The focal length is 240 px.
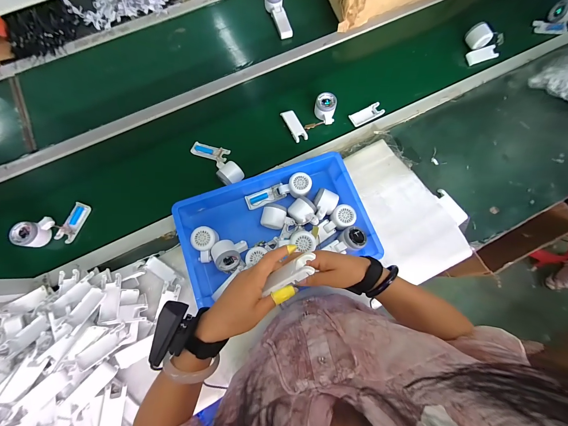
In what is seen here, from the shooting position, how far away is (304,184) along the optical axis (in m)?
0.606

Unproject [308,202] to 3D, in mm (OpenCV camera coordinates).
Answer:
(60, -26, 597)

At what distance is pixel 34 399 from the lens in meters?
0.490

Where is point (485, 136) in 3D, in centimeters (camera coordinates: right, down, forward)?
(58.0, -22.0, 69.5)

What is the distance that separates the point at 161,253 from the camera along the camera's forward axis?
618 millimetres

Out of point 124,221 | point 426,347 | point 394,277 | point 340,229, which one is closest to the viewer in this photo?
point 426,347

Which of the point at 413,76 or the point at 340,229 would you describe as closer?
the point at 340,229

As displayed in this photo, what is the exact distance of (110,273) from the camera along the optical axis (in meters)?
0.574

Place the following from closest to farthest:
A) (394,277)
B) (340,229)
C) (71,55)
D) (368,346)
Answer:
(368,346), (394,277), (340,229), (71,55)

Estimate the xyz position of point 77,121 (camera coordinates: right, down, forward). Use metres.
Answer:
(-0.613, -0.272, 0.719)

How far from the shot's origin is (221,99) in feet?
2.532

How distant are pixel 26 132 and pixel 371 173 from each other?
1004 millimetres

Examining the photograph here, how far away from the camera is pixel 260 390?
29.6 cm

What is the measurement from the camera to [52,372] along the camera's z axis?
0.490 m

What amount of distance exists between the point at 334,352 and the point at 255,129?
70.0 centimetres

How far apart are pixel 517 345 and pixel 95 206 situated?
912 mm

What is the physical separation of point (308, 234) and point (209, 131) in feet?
1.609

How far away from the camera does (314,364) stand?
0.297m

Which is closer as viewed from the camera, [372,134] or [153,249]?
[153,249]

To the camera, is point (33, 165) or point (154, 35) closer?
point (33, 165)

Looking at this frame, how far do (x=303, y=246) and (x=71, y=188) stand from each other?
0.630 meters

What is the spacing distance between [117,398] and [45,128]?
2.467 ft

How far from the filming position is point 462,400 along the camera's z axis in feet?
0.707
